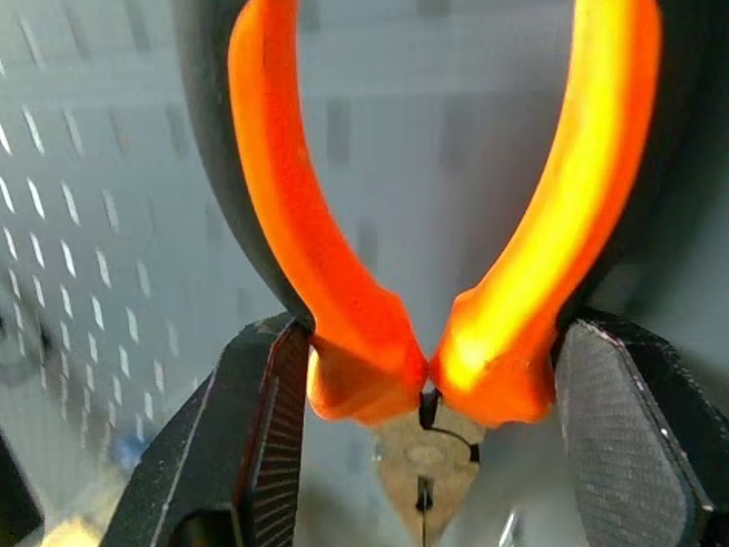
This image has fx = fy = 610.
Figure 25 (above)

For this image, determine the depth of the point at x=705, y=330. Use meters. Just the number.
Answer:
0.088
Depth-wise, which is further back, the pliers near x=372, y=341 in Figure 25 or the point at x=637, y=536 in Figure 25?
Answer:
pliers near x=372, y=341 in Figure 25
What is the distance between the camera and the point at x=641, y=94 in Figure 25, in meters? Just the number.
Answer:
0.064
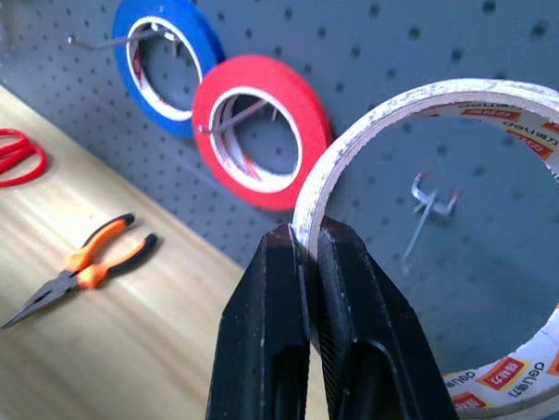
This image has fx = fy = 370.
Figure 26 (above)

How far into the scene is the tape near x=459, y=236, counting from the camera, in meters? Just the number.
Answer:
0.250
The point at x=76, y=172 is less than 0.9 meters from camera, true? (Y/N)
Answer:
Y.
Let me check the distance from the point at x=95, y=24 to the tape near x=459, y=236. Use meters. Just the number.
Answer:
0.350
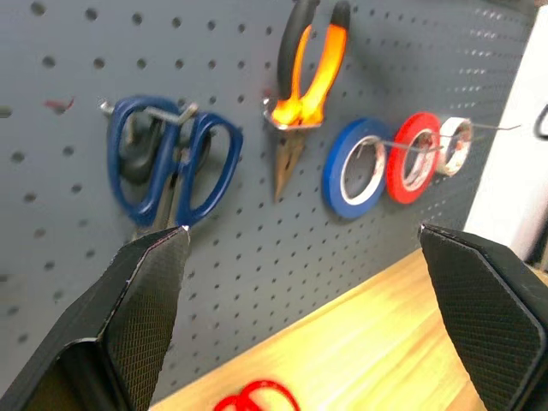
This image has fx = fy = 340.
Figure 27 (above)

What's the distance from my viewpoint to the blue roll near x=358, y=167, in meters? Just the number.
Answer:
0.381
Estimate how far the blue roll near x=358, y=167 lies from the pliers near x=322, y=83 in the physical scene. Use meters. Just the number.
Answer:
0.138
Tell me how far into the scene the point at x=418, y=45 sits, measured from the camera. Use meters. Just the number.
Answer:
0.375
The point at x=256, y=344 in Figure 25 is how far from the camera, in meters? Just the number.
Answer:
0.080
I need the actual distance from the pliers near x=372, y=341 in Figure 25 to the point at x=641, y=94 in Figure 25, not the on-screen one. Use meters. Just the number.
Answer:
0.047
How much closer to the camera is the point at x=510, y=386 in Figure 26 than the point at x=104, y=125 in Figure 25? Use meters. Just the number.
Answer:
0.047
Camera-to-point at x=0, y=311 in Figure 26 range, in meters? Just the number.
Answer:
0.330
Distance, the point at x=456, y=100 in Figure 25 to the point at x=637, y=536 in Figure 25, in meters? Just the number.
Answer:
0.062
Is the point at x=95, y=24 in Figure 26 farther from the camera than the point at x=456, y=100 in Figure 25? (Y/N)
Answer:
Y.
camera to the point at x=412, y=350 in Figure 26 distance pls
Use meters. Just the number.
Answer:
0.062
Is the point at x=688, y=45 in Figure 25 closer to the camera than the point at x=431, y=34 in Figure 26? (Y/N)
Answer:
Y.
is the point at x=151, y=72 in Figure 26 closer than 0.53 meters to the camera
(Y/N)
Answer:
Y.
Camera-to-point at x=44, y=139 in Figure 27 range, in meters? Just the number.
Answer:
0.188
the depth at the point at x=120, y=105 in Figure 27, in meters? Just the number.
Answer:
0.184
